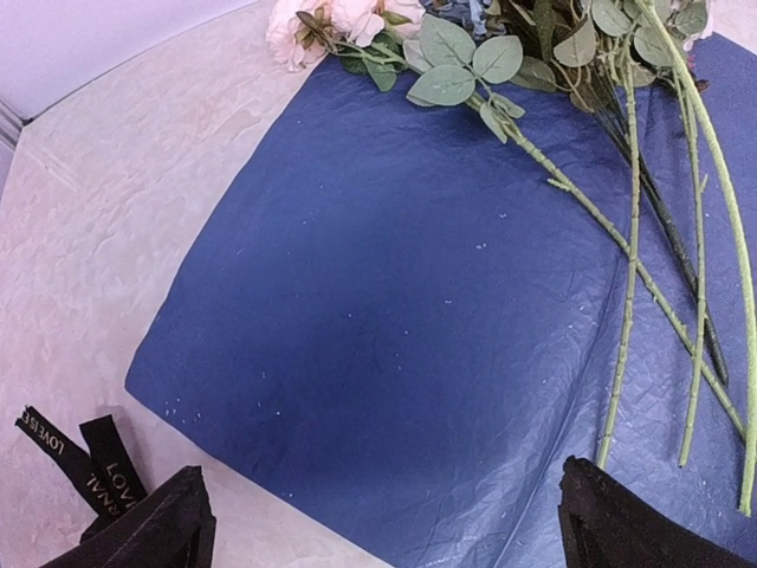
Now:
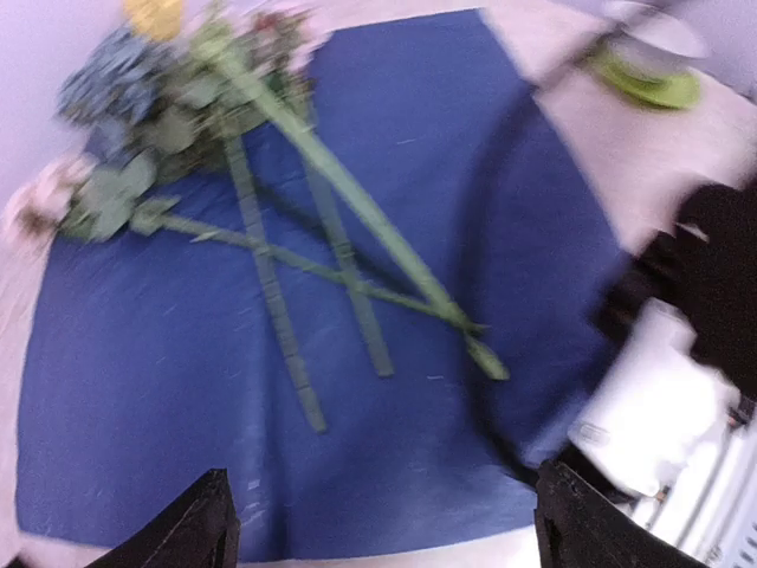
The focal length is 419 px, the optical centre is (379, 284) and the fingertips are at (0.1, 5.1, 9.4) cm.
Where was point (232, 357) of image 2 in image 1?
[544, 356]
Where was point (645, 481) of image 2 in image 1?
out of view
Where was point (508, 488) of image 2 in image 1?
out of view
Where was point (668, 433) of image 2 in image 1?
out of view
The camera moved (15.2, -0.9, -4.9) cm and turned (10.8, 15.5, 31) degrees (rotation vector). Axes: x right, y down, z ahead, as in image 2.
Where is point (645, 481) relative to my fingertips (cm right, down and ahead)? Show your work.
In image 1: out of view, so can't triangulate
Depth ~ 11.7 cm
Right of the camera ~ 9.5 cm
Down from the camera ~ 7.0 cm
Offset = (right, down, depth) - fingertips = (9.5, 7.0, 11.7) - (0.1, 5.1, 9.4) = (9.4, 1.9, 2.3) cm
Would closing now pinch that exact spot? no
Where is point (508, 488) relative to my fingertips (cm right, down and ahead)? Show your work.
In image 1: out of view, so can't triangulate
Depth ~ 22.2 cm
Right of the camera ~ 7.7 cm
Down from the camera ~ 12.2 cm
Offset = (right, down, depth) - fingertips = (7.7, 12.2, 22.2) - (0.1, 5.1, 9.4) = (7.6, 7.1, 12.8) cm
Would closing now pinch that exact spot? no
